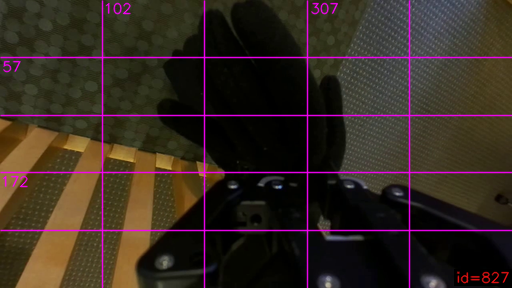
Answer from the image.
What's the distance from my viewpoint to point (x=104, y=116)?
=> The picture puts point (x=104, y=116) at a depth of 391mm.
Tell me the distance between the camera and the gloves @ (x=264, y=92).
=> Along the camera's viewing axis, the gloves @ (x=264, y=92) are 160mm out.
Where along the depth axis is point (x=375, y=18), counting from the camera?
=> Judging by eye, point (x=375, y=18) is 1212mm from the camera.
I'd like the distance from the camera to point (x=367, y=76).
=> The camera is separated from point (x=367, y=76) by 1301mm.
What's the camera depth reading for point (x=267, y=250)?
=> From where the picture was taken, point (x=267, y=250) is about 124mm away.
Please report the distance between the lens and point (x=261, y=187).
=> In this image, the depth of point (x=261, y=187) is roughly 126mm.
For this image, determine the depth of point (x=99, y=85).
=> From the lens, point (x=99, y=85) is about 376mm away.
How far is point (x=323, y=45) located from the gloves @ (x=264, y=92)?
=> The distance of point (x=323, y=45) from the gloves @ (x=264, y=92) is about 339mm.
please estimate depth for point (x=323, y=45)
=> Point (x=323, y=45) appears at a camera distance of 458mm.
